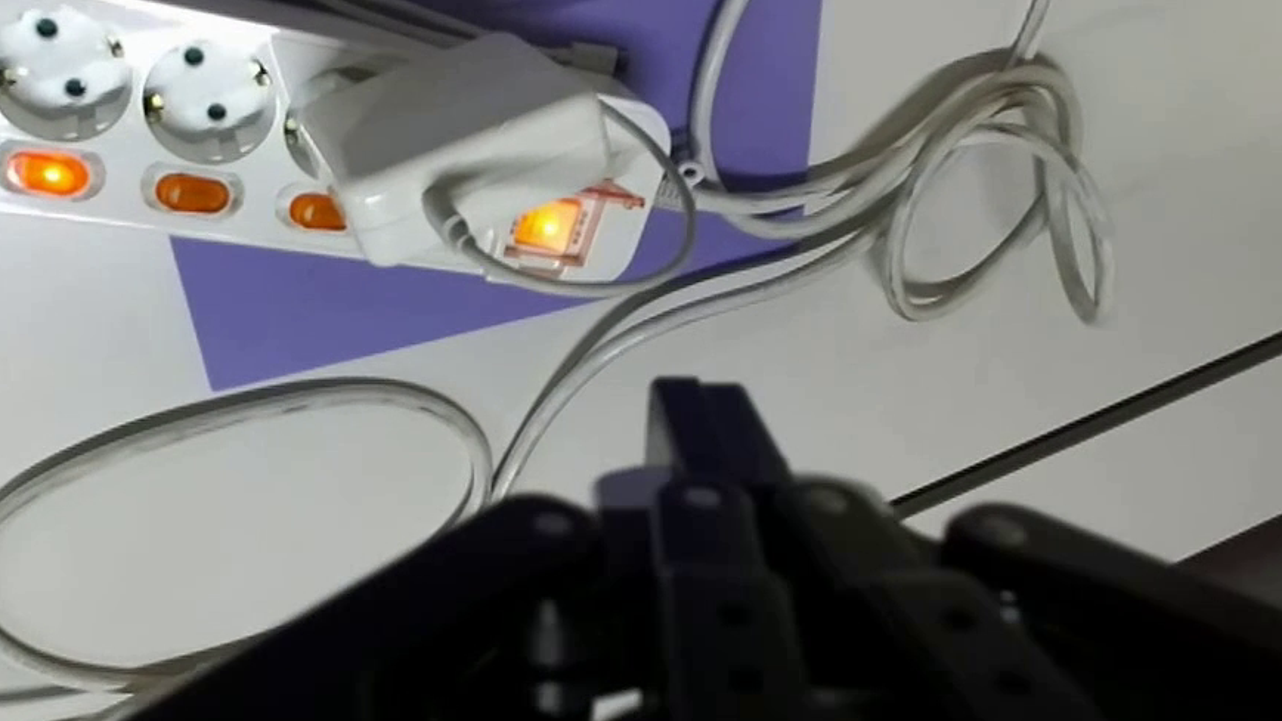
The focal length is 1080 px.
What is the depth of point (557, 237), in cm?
38.7
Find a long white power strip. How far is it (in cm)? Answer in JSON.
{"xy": [835, 214], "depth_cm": 45.7}
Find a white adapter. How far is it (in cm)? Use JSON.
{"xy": [461, 138], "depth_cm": 28.0}
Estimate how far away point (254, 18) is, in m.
0.320
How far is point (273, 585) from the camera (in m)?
0.481
